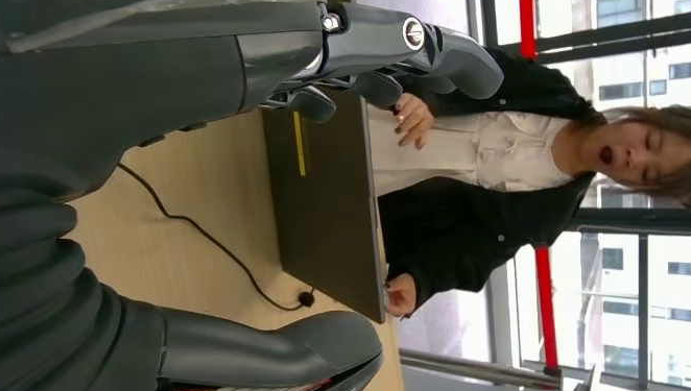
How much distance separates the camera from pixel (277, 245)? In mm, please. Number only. 640
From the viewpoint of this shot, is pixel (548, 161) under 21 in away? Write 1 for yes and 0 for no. 0
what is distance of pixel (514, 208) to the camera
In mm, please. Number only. 857
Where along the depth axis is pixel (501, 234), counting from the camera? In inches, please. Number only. 34.3
